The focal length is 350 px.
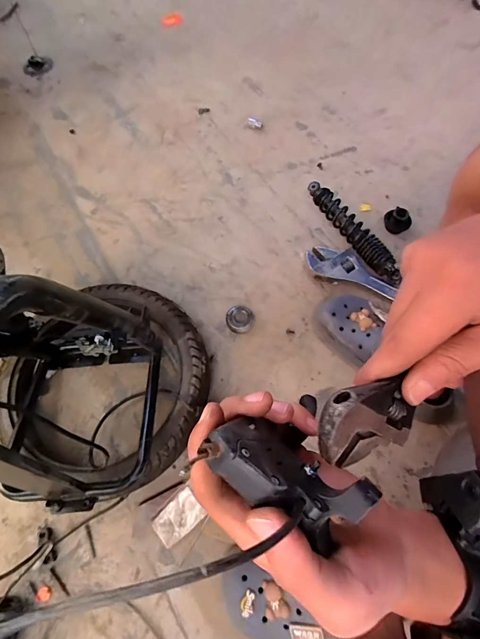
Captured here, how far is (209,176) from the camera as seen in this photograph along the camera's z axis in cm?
85.4

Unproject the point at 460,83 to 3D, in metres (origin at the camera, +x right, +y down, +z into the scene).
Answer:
(0.632, -0.677, 1.006)

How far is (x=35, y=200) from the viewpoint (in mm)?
845

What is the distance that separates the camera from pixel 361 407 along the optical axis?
174mm

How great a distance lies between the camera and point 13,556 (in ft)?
1.796

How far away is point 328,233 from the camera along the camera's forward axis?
0.764 meters

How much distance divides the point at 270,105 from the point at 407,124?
0.360 meters

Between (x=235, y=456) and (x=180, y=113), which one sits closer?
(x=235, y=456)

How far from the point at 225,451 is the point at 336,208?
69.8 cm

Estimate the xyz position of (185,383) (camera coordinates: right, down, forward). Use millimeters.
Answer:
(-90, 107, 581)

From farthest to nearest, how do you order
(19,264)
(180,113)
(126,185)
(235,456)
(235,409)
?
1. (180,113)
2. (126,185)
3. (19,264)
4. (235,409)
5. (235,456)

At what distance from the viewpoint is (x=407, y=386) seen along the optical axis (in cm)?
18.2

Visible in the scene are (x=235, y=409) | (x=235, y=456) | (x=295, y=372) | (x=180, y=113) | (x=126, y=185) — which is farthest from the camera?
(x=180, y=113)

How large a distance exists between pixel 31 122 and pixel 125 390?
0.788 metres

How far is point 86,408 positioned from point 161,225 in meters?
0.419

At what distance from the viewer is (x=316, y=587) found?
144mm

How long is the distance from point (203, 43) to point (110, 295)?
933 millimetres

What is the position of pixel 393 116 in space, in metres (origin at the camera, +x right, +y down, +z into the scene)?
(0.406, -0.537, 0.930)

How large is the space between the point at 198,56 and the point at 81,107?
394 mm

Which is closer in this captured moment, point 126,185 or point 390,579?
point 390,579

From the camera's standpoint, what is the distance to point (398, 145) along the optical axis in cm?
88.0

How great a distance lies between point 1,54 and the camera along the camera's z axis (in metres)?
1.065

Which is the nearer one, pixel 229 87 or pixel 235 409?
pixel 235 409
